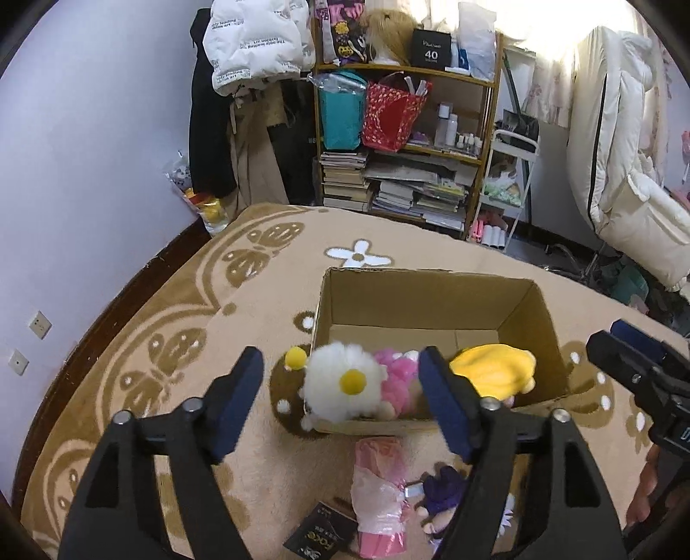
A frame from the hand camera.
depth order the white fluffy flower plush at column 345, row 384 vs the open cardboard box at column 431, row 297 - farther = open cardboard box
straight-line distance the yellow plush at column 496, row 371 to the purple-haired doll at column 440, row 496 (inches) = 5.5
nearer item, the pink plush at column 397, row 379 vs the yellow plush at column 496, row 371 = yellow plush
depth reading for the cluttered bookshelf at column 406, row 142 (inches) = 36.3
